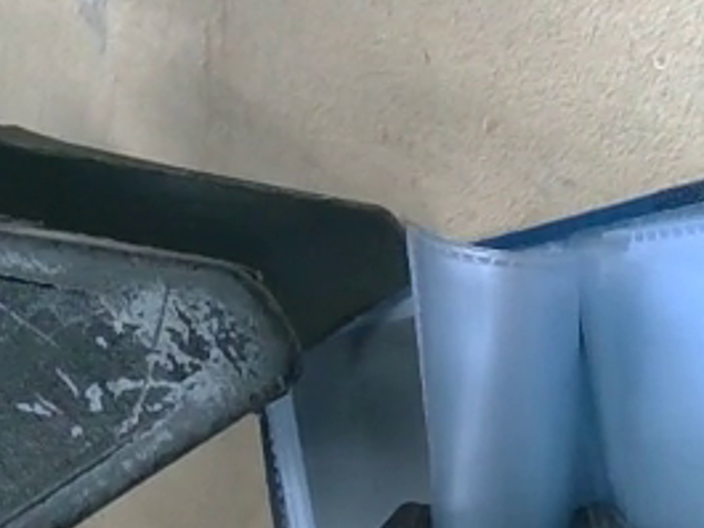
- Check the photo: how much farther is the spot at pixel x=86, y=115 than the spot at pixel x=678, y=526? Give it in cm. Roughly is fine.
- 14 centimetres
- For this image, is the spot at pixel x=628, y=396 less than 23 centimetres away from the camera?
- yes
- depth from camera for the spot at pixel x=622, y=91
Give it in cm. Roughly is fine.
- 14 centimetres
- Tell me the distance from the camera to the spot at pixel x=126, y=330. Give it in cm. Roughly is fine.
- 11 centimetres
